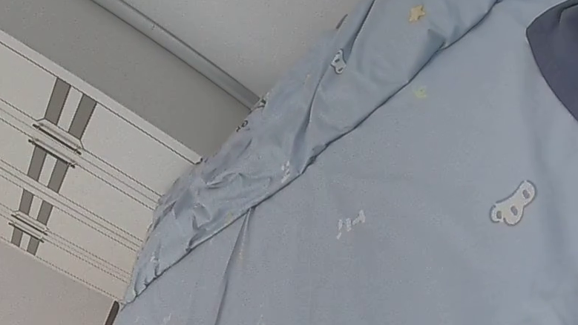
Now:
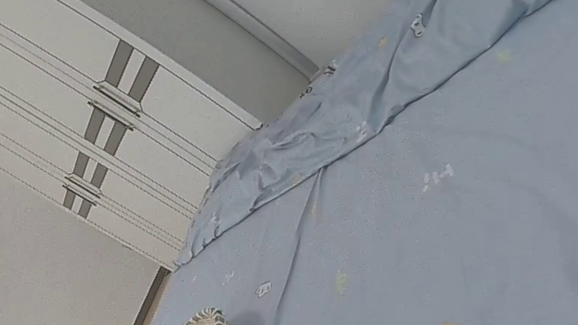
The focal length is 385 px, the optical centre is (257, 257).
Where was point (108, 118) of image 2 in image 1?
[50, 155]
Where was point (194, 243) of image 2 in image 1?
[136, 282]
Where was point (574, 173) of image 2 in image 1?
[480, 222]
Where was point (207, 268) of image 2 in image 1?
[147, 309]
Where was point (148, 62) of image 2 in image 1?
[86, 100]
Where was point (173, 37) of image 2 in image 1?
[111, 73]
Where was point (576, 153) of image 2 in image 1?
[483, 200]
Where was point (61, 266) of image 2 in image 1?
[13, 304]
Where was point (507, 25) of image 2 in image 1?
[425, 59]
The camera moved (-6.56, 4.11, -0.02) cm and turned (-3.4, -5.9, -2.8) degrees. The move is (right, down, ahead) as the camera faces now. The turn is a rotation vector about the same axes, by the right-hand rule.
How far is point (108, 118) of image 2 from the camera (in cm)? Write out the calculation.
In image 1: (50, 155)
Lens distortion: too large to triangulate
Depth by eye ≈ 167.4 cm
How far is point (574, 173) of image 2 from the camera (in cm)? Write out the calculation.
In image 1: (480, 222)
Lens distortion: too large to triangulate
Depth by eye ≈ 30.5 cm
